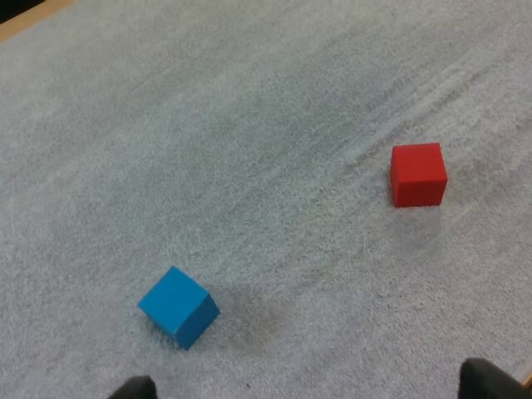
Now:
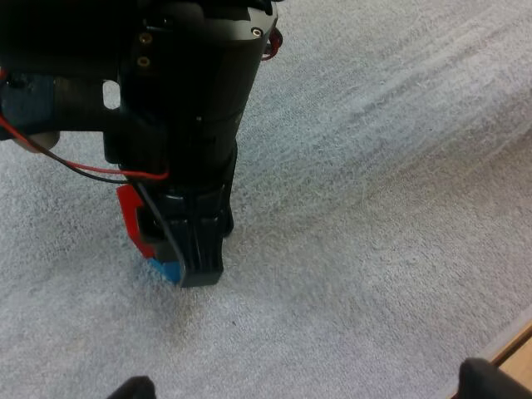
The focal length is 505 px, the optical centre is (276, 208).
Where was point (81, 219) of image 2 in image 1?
[92, 293]
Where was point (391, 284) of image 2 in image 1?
[402, 331]
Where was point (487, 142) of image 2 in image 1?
[480, 181]
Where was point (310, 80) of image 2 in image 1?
[302, 137]
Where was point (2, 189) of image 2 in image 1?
[14, 271]
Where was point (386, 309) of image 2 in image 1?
[398, 358]
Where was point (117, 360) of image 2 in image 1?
out of view
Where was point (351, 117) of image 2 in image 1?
[345, 169]
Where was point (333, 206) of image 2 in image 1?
[336, 257]
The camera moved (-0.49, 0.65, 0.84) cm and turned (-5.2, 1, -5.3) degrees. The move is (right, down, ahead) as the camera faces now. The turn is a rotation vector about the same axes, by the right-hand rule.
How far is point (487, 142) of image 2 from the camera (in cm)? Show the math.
In image 1: (480, 181)
Lens distortion: small
With the camera's turn undone = (480, 181) rotated by (5.2, -1, 5.3) degrees = (475, 154)
Parallax in x = 475 - 487 = -12 px
Pixels from centre = 475 - 276 = 199 px
Depth = (focal length * move right - pixels from centre * move ahead) / parallax = (505 * (-0.49) - 199 * 0.84) / (-12) = (-247.45 - 167.16) / (-12) = -414.61 / (-12) = 34.6 cm
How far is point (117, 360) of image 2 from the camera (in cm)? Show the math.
In image 1: out of view, so can't triangulate
Depth ~ 28.2 cm
